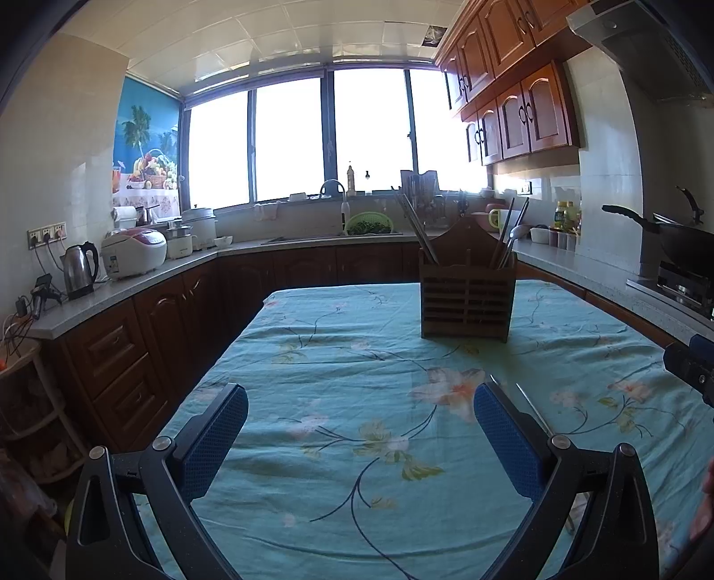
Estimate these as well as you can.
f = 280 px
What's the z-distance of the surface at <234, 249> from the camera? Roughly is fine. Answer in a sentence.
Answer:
From where the picture was taken, the surface at <234, 249> is about 1.5 m away.
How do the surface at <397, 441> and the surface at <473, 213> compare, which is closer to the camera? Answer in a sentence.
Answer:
Between the surface at <473, 213> and the surface at <397, 441>, the nearer to the camera turns out to be the surface at <397, 441>.
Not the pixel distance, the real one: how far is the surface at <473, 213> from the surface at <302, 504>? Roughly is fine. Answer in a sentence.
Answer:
From the surface at <473, 213> to the surface at <302, 504> it is 2.2 m.
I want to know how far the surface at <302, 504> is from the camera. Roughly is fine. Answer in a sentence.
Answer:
The surface at <302, 504> appears at a camera distance of 0.2 m.
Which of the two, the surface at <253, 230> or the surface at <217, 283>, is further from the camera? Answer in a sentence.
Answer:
Between the surface at <217, 283> and the surface at <253, 230>, the one that lies farther from the camera is the surface at <253, 230>.
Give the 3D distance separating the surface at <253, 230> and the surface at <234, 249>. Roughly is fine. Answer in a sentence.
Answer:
The 3D distance between the surface at <253, 230> and the surface at <234, 249> comes to 0.6 m.
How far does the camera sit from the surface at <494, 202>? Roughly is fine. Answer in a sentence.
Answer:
The surface at <494, 202> lies at roughly 2.0 m from the camera.
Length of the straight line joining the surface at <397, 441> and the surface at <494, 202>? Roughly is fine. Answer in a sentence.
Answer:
Measured point to point, the surface at <397, 441> and the surface at <494, 202> are 2.3 m apart.
